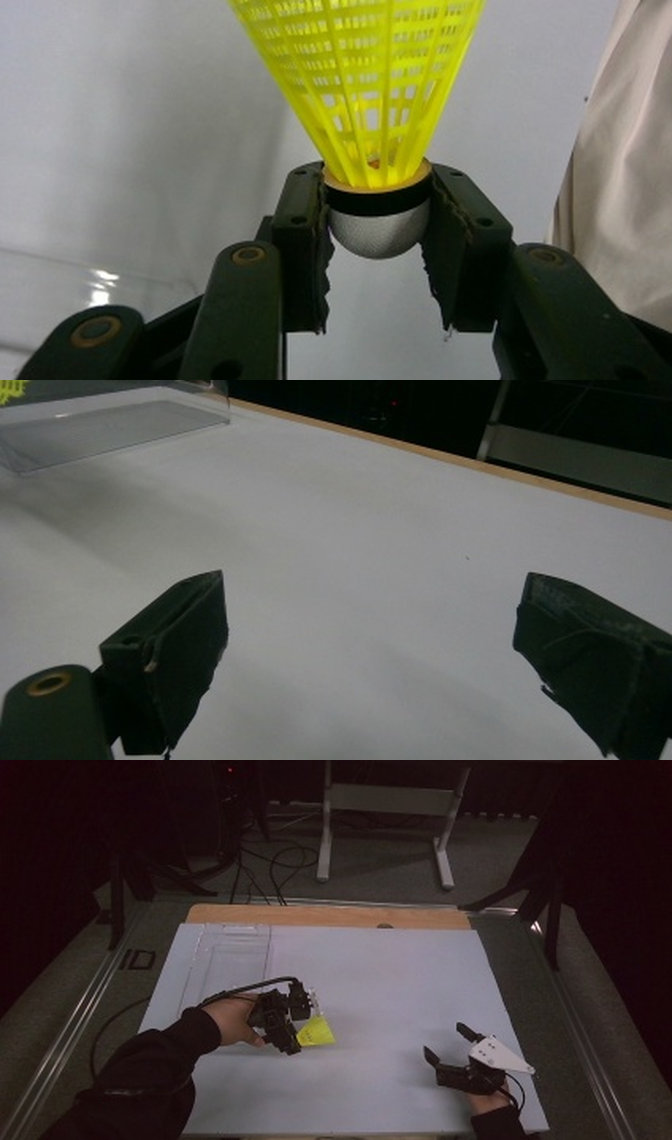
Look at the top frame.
Input: Estimate depth: the point at (114, 110). Answer in a sentence.
Output: Measured from the camera, the point at (114, 110) is 0.189 m away.
Input: Would you say the point at (221, 161) sits under 0.36 m away from the camera?
Output: Yes
Input: Along the optical axis, what's the offset from the point at (245, 48) to the point at (463, 351)? Answer in a sentence.
Output: Relative to the point at (245, 48), the point at (463, 351) is further back by 0.039 m.
Input: Please report the distance between the lens and the point at (514, 51). Answer in a sentence.
Output: Judging by eye, the point at (514, 51) is 0.203 m from the camera.
Input: distance between the point at (114, 110) and the point at (463, 351)? Answer in a sentence.
Output: The Euclidean distance from the point at (114, 110) to the point at (463, 351) measures 0.235 m.
Input: What's the range from the camera to the point at (90, 240)? Tell me briefly.
Output: The point at (90, 240) sits 0.198 m from the camera.
Input: Quick one: depth of the point at (233, 228)? Answer in a sentence.
Output: Along the camera's viewing axis, the point at (233, 228) is 0.204 m out.
